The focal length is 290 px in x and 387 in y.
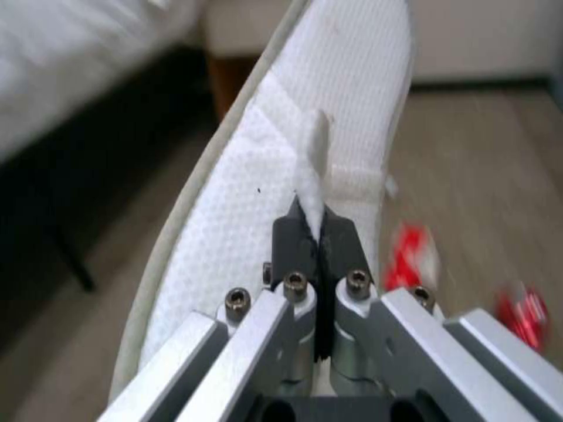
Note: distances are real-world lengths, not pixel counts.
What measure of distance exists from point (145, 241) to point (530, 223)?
999mm

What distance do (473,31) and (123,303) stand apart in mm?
1337

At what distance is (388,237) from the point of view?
70.4 centimetres

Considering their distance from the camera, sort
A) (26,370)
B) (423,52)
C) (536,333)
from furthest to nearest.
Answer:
(423,52), (26,370), (536,333)

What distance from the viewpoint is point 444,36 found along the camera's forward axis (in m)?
1.08

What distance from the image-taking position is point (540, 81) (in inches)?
42.00

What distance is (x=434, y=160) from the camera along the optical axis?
2.897 feet

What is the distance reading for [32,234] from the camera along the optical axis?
0.57 m

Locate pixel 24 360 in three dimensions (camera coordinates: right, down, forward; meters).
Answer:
(-0.566, 0.244, 0.620)

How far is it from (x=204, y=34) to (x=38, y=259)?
72.6 centimetres

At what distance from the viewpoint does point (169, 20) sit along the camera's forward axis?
78.3cm

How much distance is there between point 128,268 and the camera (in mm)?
760

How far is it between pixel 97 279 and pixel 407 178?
2.930 ft

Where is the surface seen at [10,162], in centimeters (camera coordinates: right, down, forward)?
(-47.5, -6.6, 49.3)

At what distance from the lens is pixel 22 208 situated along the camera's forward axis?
545 millimetres

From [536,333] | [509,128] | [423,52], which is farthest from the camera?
[423,52]

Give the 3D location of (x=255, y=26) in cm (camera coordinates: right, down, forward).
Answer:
(-8.4, -43.6, 88.3)

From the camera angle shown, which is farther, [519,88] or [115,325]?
[519,88]

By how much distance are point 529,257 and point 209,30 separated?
0.98 metres

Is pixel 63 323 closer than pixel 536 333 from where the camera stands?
No

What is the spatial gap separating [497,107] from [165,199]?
1.21 meters

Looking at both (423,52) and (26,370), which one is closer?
(26,370)

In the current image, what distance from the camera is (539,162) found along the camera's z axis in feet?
2.65
